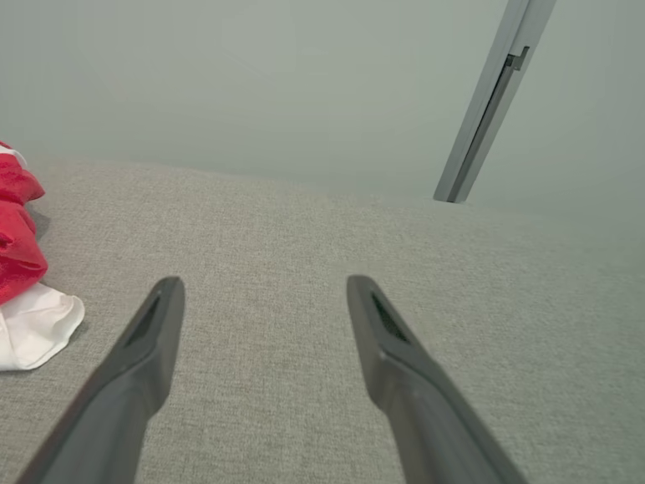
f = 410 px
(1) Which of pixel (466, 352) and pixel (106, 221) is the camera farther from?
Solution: Pixel (106, 221)
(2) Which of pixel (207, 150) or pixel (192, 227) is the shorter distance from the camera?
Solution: Pixel (192, 227)
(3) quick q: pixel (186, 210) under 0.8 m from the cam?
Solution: Yes
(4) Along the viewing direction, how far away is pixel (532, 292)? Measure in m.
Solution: 0.315 m
